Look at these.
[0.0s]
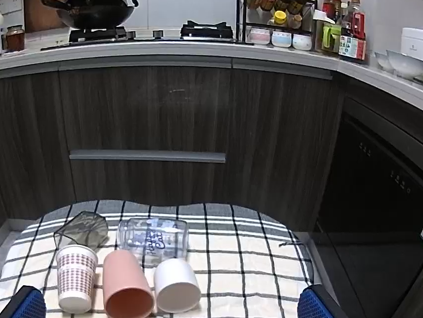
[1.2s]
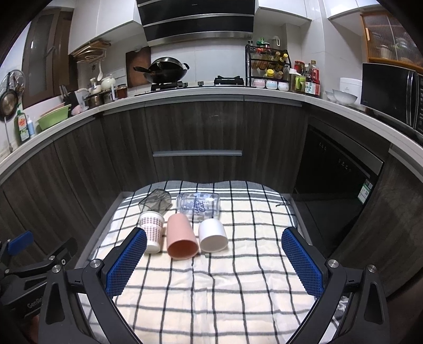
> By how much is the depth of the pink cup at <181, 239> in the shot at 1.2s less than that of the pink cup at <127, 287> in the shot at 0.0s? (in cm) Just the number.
7.4
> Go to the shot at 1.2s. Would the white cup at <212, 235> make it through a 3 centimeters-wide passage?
No
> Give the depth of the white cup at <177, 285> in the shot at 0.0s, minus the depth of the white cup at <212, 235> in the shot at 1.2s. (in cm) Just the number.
7.7
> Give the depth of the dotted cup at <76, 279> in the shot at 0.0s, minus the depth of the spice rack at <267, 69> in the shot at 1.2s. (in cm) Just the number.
-59.9
